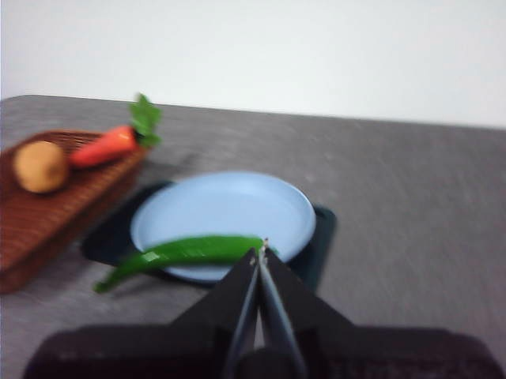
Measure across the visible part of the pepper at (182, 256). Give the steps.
Physical size ~ 14.4 cm
Edge pixels: (109, 273), (260, 238)
Size in pixels = sqrt((260 - 109)**2 + (273 - 238)**2) = 155 px
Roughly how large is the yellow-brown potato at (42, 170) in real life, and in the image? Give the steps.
Physical size ~ 6.8 cm
Edge pixels: (34, 142), (48, 191)
Size in pixels = sqrt((48 - 34)**2 + (191 - 142)**2) = 51 px
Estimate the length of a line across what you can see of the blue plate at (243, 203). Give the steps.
Physical size ~ 20.3 cm
Edge pixels: (141, 206), (315, 220)
Size in pixels = sqrt((315 - 141)**2 + (220 - 206)**2) = 175 px
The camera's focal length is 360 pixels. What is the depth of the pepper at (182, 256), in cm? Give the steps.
Depth = focal length * physical size / size in pixels = 360 * 14.4 / 155 = 33.4 cm
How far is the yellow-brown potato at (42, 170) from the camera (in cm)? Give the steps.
Depth = focal length * physical size / size in pixels = 360 * 6.8 / 51 = 48.0 cm
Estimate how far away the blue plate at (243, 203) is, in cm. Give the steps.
Depth = focal length * physical size / size in pixels = 360 * 20.3 / 175 = 41.8 cm
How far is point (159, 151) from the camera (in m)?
0.621
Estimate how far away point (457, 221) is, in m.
0.429
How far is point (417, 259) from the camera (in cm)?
37.7
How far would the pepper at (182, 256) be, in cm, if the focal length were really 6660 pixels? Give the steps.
Depth = focal length * physical size / size in pixels = 6660 * 14.4 / 155 = 618.7 cm
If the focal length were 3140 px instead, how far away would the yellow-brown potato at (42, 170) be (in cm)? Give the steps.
Depth = focal length * physical size / size in pixels = 3140 * 6.8 / 51 = 418.7 cm
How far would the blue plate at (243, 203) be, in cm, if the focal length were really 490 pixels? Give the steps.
Depth = focal length * physical size / size in pixels = 490 * 20.3 / 175 = 56.8 cm
